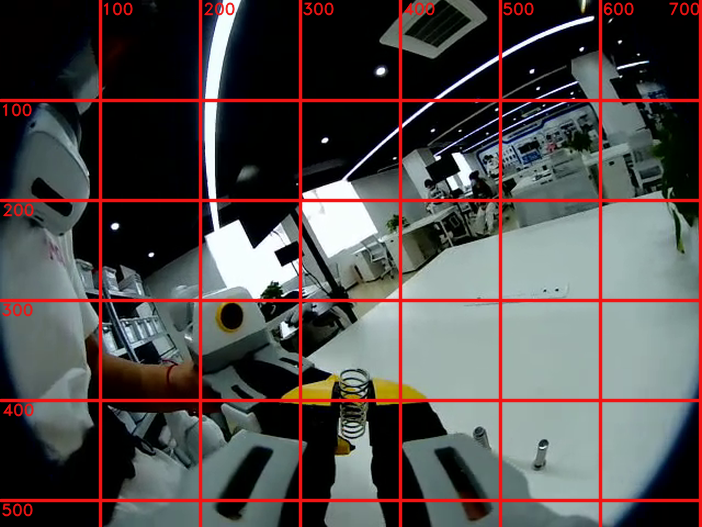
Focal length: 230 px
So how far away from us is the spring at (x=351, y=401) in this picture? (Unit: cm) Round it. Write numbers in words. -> ten centimetres
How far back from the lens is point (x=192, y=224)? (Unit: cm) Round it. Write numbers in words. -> three hundred sixty centimetres
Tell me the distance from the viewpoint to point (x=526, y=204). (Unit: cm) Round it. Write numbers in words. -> eighty-four centimetres
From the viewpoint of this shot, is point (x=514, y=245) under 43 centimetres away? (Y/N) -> N
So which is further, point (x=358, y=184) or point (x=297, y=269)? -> point (x=358, y=184)
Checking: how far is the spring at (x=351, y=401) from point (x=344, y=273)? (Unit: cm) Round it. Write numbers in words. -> five hundred twenty-one centimetres
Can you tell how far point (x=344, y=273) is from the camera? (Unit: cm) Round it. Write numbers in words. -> five hundred thirty-one centimetres
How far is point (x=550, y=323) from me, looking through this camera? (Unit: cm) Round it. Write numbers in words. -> thirty-one centimetres
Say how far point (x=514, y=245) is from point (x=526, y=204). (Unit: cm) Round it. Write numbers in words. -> thirty centimetres
